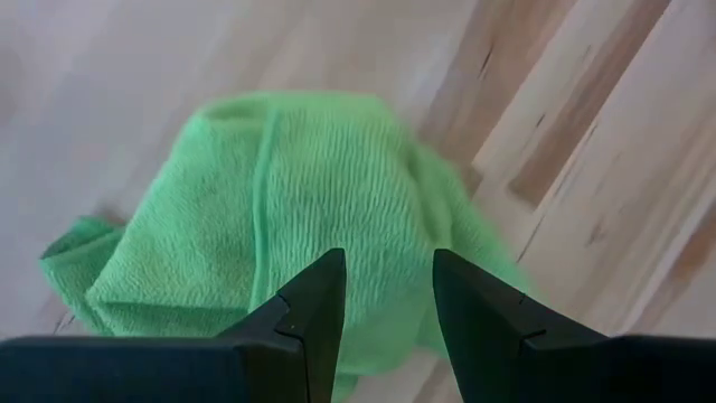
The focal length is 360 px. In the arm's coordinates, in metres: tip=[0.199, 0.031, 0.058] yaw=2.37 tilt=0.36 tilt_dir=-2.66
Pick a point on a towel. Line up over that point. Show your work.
Towel: pixel (270, 202)
Where the gripper would land: (381, 256)
Offset right in the image ~ -0.040 m
Offset up in the image ~ 0.020 m
Image right, in the arm's axes = (cos(yaw), sin(yaw)) = (cos(2.37), sin(2.37)) = (-0.717, 0.697)
Image up, in the arm's axes = (-sin(yaw), cos(yaw)) = (-0.697, -0.717)
Move = offset right * image right + offset up * image up = -0.040 * (-0.717, 0.697) + 0.020 * (-0.697, -0.717) = (0.015, -0.042) m
Goal = tip + move = (0.199, 0.031) + (0.015, -0.042) = (0.214, -0.011) m
Length of the move = sqrt(0.015**2 + (-0.042)**2) = 0.045 m
Lined up before moving (within 0.02 m)? 0.045 >= 0.02, so no
